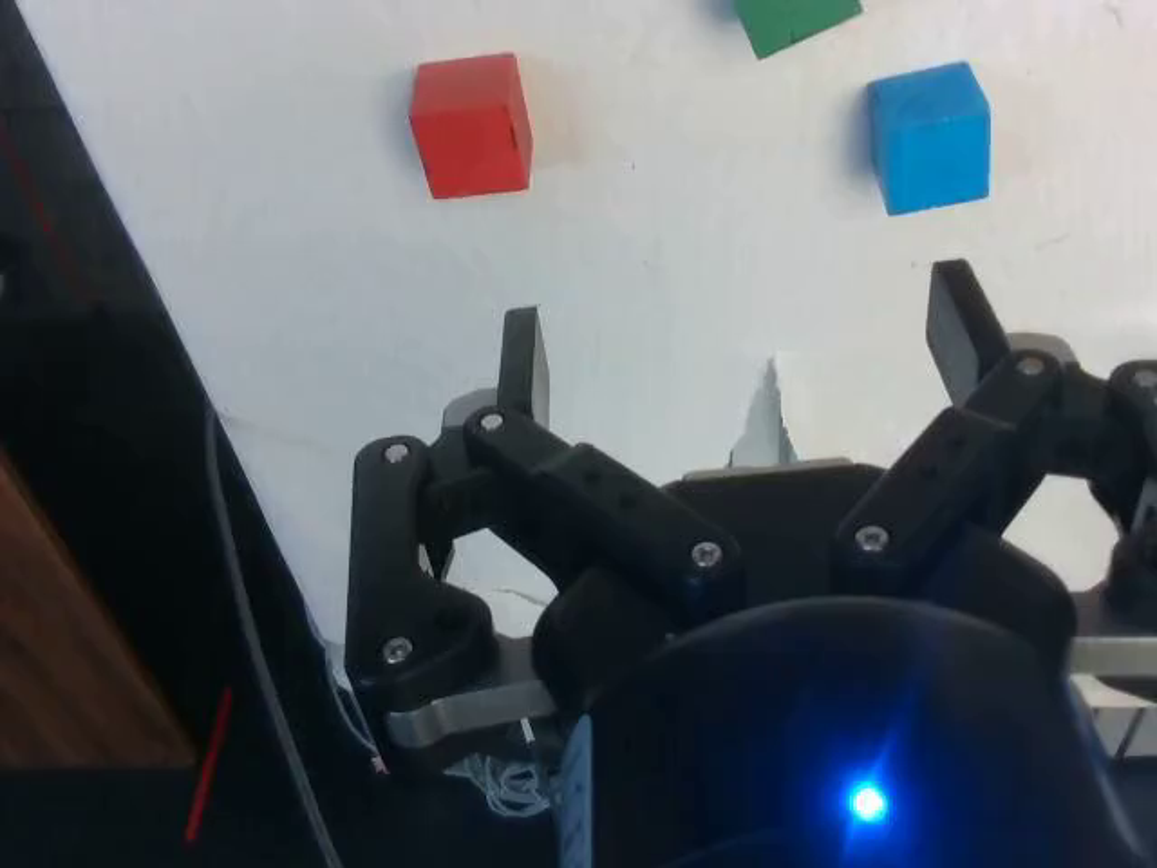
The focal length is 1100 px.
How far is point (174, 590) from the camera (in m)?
1.324
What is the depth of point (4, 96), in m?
1.438
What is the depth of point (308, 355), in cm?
70.8
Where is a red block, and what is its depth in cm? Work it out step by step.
Location: (472, 123)
Edges: (462, 58), (479, 196)
Span in pixels = √((479 − 462)² + (196 − 58)²) = 139 px
Actual span ≈ 6.8 cm
Distance from the camera = focal length × actual span ÷ span in pixels = 1100 × 6.8 ÷ 139 = 53.8 cm
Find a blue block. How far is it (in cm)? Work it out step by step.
Location: (931, 138)
Edges: (918, 71), (945, 206)
Span in pixels = √((945 − 918)² + (206 − 71)²) = 138 px
Actual span ≈ 6.8 cm
Distance from the camera = focal length × actual span ÷ span in pixels = 1100 × 6.8 ÷ 138 = 54.2 cm
